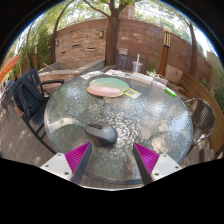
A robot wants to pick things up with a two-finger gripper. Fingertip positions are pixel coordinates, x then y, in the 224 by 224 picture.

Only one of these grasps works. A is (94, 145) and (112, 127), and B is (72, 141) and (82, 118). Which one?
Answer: A

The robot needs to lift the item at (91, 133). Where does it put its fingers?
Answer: [[89, 144], [111, 124]]

